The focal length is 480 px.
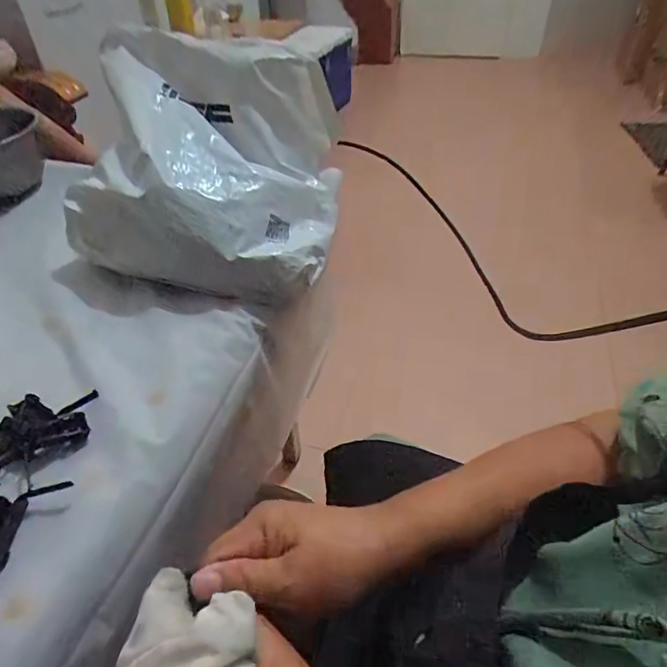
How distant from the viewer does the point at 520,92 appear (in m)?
0.443

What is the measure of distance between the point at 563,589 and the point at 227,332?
345 millimetres

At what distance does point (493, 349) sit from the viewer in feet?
3.249

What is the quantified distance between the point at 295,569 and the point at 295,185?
1.324 ft

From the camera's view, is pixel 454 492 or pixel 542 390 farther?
pixel 542 390

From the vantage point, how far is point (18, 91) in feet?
4.523

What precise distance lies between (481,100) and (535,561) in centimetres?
38.1

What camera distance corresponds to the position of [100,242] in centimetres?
51.4

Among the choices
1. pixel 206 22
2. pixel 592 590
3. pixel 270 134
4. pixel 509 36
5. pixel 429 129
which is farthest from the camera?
pixel 206 22

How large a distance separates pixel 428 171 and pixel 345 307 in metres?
0.422

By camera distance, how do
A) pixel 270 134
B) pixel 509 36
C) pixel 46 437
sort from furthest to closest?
1. pixel 270 134
2. pixel 46 437
3. pixel 509 36

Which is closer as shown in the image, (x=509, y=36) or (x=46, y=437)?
(x=509, y=36)

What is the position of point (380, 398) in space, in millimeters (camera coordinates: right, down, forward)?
(110, 156, 1145)

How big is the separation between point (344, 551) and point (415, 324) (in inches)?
30.00

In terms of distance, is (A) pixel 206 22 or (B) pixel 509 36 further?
(A) pixel 206 22

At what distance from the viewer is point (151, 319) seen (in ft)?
1.591

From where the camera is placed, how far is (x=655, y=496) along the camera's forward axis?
224 millimetres

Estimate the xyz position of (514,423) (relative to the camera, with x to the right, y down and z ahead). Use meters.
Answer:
(0.413, 0.205, 1.102)

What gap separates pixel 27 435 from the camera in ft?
1.212

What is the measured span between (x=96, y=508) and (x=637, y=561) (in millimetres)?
333

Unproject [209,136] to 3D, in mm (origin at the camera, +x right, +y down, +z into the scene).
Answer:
(-135, -215, 521)

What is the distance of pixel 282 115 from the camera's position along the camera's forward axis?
58.0cm

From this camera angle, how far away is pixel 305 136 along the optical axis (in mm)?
625
